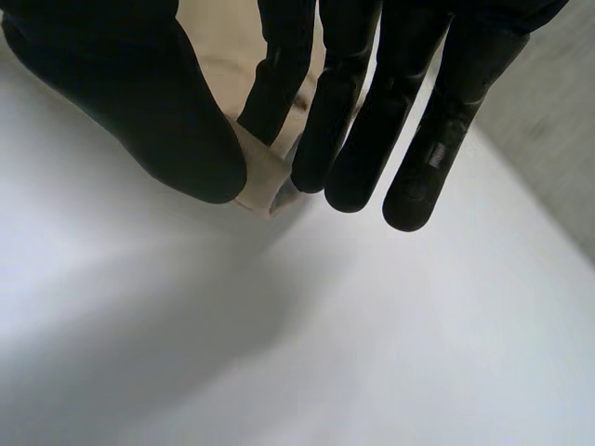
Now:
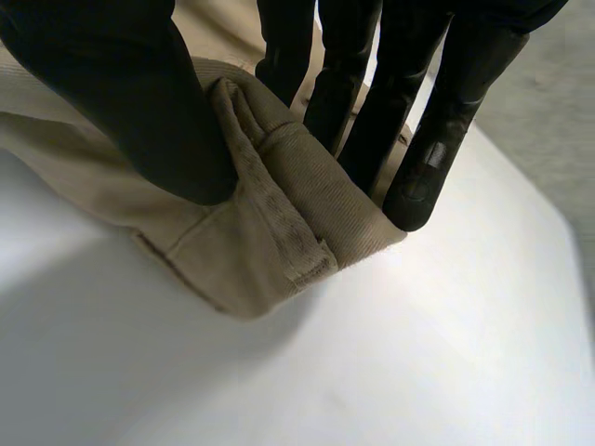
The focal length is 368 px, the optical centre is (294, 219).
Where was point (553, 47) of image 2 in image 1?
out of view
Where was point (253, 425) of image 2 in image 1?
out of view
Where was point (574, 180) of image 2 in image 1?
out of view
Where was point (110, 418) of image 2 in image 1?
out of view
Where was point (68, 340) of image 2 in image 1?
out of view
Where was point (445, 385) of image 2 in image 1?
out of view
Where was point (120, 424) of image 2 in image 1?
out of view
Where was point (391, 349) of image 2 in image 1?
out of view
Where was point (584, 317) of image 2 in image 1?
out of view
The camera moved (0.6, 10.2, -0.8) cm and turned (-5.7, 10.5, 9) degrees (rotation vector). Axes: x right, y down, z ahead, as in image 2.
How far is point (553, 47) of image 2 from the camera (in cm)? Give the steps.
Match in image 1: out of view, so can't triangulate
Estimated depth ≈ 58.2 cm
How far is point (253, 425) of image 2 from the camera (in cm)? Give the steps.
Match in image 1: out of view, so can't triangulate
Estimated depth ≈ 21.6 cm
